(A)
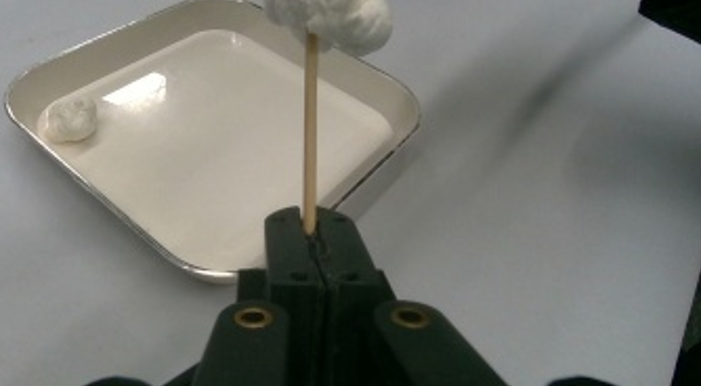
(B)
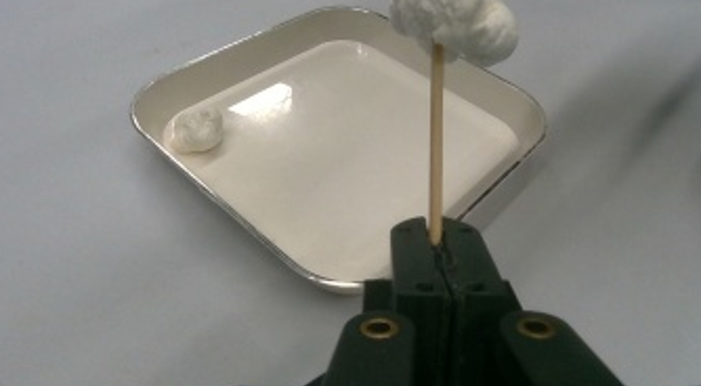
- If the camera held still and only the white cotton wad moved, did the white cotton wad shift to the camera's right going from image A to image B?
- yes
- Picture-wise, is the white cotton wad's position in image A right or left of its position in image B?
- left
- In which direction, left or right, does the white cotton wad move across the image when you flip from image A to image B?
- right
